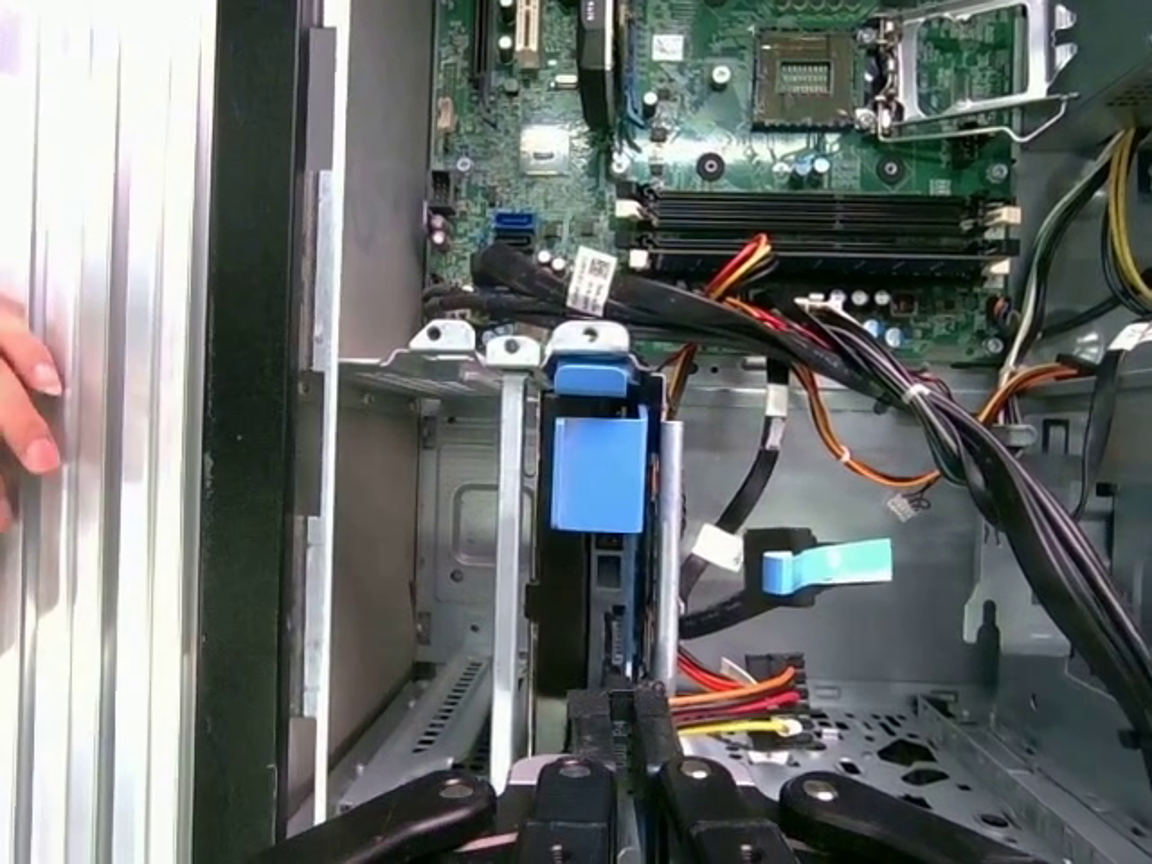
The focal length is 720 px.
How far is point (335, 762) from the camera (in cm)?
20.6
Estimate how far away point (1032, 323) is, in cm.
28.7
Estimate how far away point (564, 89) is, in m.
0.303
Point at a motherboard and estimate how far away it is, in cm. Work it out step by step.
Position in the image: (638, 130)
Edges: (431, 156), (1012, 186)
Size in the image = √((1012 - 431)² + (186 - 156)²) = 582 px
Actual size ≈ 24.4 cm
Depth = focal length · actual size / size in the image = 720 · 24.4 / 582 = 30.2 cm
